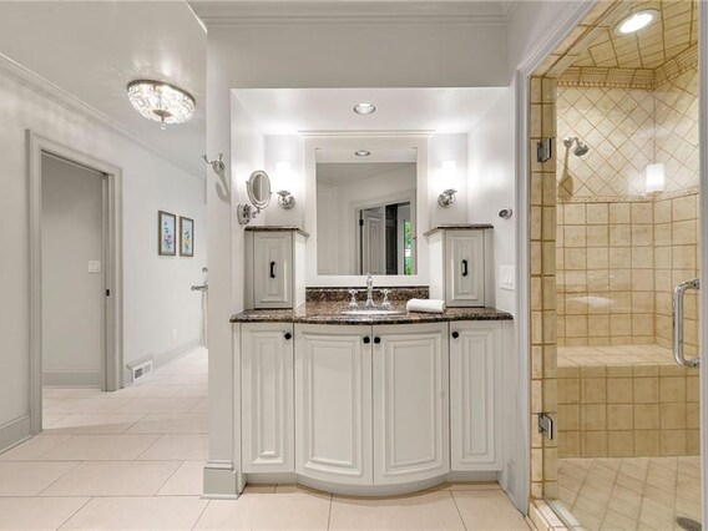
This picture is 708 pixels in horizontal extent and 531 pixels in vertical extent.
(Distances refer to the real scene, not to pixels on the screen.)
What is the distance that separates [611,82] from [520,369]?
2158mm

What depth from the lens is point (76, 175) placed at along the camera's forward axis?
3478mm

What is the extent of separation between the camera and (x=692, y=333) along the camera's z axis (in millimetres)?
2239

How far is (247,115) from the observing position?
2.13 meters

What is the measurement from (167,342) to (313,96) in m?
3.56

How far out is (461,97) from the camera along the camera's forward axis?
6.52ft

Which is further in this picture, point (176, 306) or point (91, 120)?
point (176, 306)

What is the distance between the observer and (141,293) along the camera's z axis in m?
3.79

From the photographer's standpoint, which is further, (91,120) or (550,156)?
(91,120)

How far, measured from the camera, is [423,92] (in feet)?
6.34

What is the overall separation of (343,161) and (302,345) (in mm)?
1381

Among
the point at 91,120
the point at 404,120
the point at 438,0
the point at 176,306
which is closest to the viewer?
the point at 438,0

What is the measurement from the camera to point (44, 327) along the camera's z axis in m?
3.48

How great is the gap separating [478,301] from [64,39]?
287cm

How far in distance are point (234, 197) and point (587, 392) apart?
7.64 ft

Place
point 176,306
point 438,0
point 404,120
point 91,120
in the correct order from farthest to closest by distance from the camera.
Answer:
point 176,306 → point 91,120 → point 404,120 → point 438,0

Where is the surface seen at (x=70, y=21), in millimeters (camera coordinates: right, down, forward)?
(-1548, -1332, 1998)

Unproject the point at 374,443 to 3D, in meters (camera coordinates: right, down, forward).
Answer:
(0.10, 0.86, 1.76)

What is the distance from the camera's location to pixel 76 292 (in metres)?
3.45

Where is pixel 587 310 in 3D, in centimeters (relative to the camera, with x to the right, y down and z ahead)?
(166, 32, 256)

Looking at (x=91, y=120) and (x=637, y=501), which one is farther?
(x=91, y=120)

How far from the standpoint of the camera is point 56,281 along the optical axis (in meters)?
3.48

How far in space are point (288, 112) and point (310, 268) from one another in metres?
1.02
